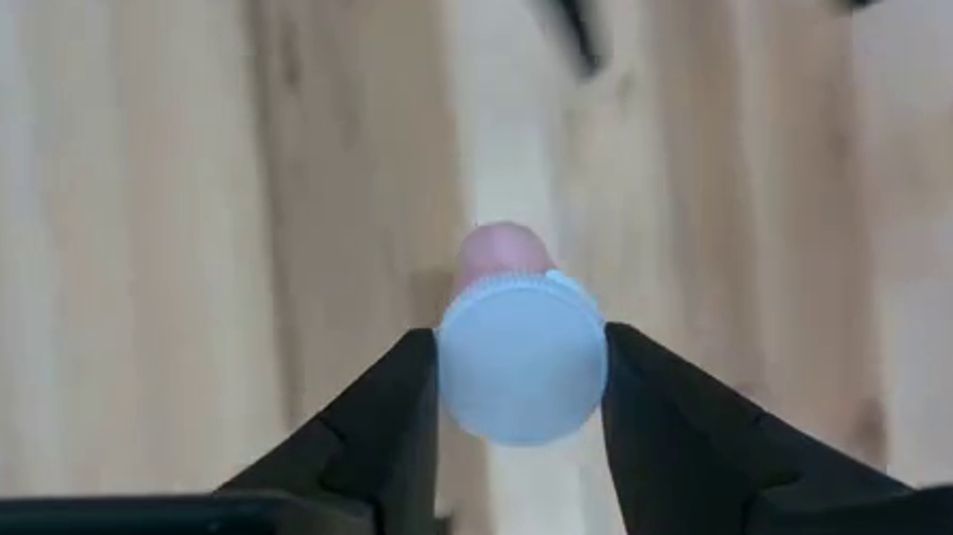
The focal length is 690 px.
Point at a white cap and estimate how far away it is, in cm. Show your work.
Position in the image: (521, 329)
Endpoints: (519, 272), (526, 443)
Size in pixels = √((526 - 519)² + (443 - 272)²) = 171 px
Real size ≈ 2.5 cm
Distance from the camera = focal length × real size / size in pixels = 690 × 2.5 / 171 = 10.1 cm
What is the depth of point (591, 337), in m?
0.10
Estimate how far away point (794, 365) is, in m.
0.30
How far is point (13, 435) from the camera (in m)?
0.22
